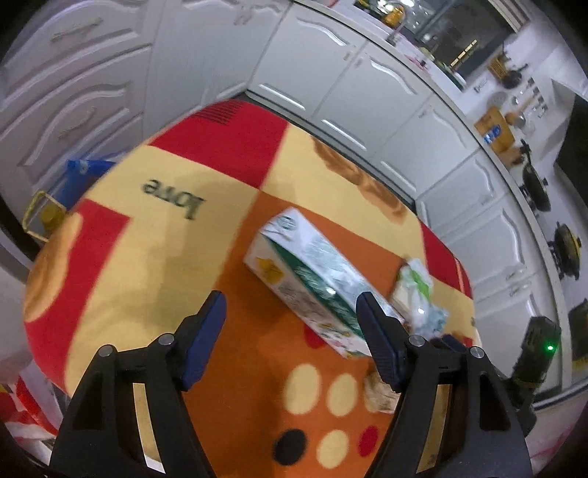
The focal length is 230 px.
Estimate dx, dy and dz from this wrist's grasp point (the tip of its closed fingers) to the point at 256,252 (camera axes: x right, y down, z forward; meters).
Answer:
(-0.024, -0.027, 0.024)

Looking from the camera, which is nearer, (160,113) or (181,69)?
(181,69)

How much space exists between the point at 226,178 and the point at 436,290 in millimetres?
319

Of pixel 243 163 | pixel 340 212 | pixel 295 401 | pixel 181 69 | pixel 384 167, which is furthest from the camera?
pixel 384 167

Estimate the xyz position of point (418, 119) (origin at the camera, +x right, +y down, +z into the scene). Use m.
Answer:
(0.728, -0.693, 1.017)

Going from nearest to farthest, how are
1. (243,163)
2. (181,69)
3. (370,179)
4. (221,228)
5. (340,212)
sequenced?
(221,228) < (243,163) < (340,212) < (370,179) < (181,69)

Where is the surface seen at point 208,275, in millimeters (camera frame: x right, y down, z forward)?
(-60, 26, 157)

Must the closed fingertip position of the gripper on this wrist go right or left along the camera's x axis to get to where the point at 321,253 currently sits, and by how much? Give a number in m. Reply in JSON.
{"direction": "right", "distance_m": 0.020}

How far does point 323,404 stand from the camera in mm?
144

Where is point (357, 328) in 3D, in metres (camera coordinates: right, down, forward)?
(0.045, 0.060, 0.141)

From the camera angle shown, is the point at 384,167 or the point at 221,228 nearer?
the point at 221,228

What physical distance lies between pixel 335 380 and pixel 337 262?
0.333 ft

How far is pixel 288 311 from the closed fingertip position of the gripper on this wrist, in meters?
0.05

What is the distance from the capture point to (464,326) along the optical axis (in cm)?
28.8

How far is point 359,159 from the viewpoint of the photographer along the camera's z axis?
1.36 meters

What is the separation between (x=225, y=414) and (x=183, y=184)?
18.6cm

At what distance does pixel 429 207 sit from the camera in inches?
50.07

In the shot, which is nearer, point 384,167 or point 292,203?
point 292,203

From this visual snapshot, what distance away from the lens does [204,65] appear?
1.934 feet

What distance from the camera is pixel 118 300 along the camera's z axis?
0.381ft

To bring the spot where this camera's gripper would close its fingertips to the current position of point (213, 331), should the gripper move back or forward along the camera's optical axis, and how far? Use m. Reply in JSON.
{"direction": "back", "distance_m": 0.039}

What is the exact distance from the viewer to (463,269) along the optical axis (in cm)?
37.3

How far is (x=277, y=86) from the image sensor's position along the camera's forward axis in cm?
112.9

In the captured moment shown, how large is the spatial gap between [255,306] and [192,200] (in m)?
0.10

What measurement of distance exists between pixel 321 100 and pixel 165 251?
1.31 meters

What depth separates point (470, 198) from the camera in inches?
37.05

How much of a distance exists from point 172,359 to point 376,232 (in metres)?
0.26
